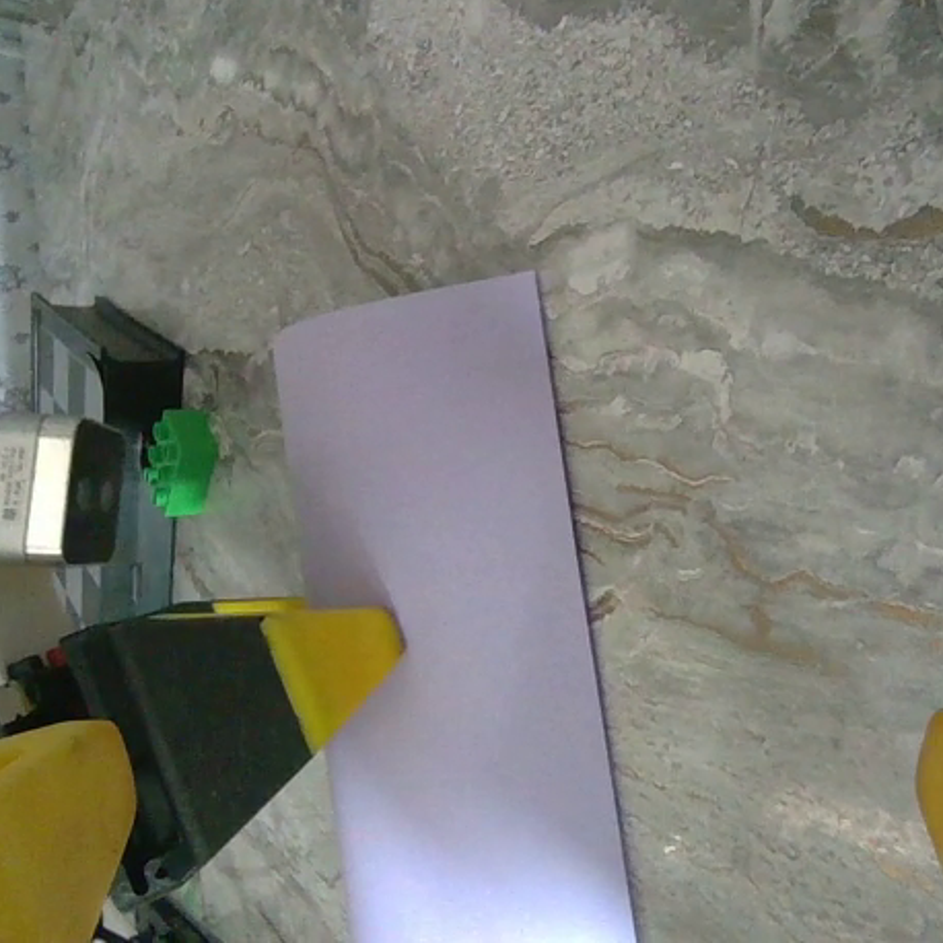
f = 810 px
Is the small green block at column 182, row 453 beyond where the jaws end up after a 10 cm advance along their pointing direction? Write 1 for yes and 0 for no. 1
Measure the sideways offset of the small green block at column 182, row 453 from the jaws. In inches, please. Just about 6.6 in left.
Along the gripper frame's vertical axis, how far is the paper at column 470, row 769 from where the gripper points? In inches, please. Go 4.9 in down.
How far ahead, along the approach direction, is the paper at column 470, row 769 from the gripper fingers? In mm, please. 114 mm or so.
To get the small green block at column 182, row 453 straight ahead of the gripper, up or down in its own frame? Go down.
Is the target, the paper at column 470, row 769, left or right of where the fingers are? Going by the photo, left.
